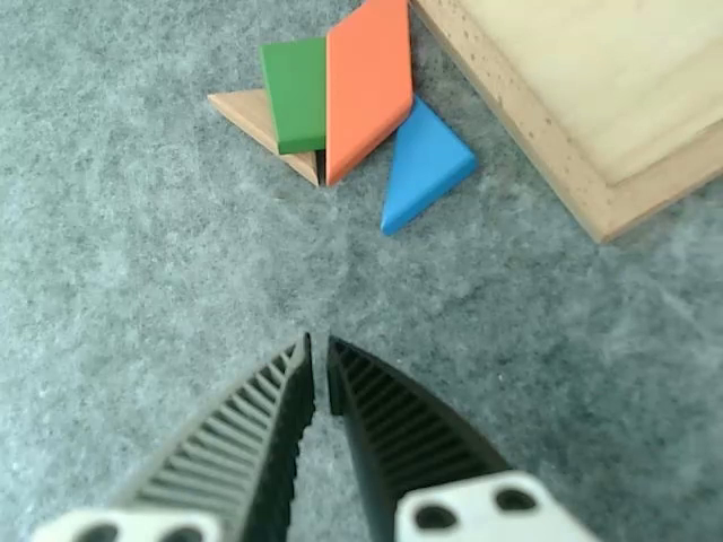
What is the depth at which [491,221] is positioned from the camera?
14.0 centimetres

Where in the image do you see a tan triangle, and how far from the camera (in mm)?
[254, 113], 154 mm

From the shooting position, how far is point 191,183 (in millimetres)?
158

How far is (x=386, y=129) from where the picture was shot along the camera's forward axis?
14.4cm

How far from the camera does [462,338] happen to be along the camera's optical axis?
136mm

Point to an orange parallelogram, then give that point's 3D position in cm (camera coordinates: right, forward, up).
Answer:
(367, 73), at (0.5, 14.7, 5.5)

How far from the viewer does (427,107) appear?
5.70 inches

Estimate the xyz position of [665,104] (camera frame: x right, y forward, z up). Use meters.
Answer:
(0.083, 0.135, 0.042)

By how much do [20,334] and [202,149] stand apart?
82 millimetres

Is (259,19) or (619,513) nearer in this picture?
(619,513)

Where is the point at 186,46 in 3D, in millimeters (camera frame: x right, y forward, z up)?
(-56, 178, 75)

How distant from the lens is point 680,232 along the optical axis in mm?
131

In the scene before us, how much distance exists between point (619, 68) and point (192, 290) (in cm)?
13.4

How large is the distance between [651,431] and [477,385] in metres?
0.04

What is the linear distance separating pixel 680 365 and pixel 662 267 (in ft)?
0.08

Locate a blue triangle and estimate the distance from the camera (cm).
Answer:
[424, 169], 14.1 cm

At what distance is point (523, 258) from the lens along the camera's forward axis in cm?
13.8

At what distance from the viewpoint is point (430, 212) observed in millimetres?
144

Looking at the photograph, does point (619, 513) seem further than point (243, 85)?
No
